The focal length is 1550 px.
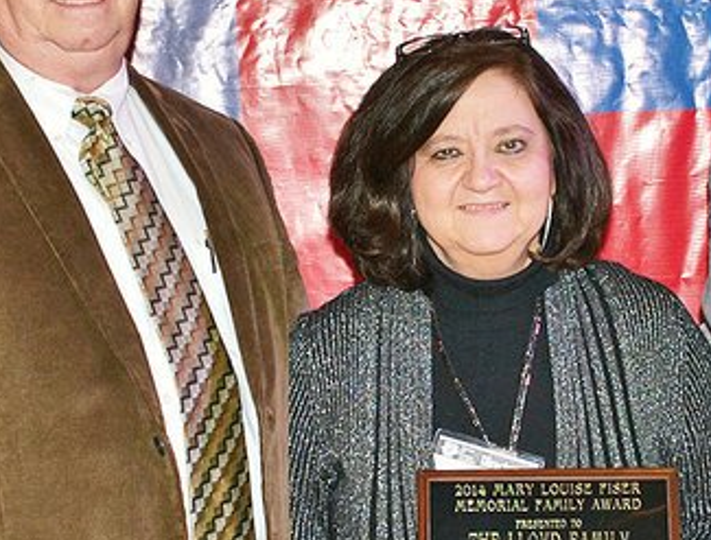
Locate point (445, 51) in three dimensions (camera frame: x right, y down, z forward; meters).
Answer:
(0.13, -0.31, 2.21)

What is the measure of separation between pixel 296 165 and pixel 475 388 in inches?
37.3

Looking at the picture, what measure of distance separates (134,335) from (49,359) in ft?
0.39

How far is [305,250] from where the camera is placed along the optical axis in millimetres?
3005

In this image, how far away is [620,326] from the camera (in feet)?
7.11

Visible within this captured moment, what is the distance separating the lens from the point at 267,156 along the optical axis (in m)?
2.99

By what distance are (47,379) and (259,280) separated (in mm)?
429

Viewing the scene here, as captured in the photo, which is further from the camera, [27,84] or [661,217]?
[661,217]

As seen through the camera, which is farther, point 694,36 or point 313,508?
point 694,36

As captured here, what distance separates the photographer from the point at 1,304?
217cm

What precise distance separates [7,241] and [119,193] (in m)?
0.19

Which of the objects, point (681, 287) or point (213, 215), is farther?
point (681, 287)

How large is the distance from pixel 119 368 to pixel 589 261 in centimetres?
68

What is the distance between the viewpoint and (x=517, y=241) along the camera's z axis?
217 centimetres

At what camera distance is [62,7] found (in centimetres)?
226

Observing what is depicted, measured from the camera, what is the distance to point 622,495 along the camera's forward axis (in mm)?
1953

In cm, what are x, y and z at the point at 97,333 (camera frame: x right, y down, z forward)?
(-35, 9, 219)

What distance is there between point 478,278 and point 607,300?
0.62 feet

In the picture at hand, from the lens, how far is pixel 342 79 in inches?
117

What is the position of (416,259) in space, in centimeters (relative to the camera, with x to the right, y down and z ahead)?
(9, -2, 222)

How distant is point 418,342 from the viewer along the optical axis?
7.11 feet
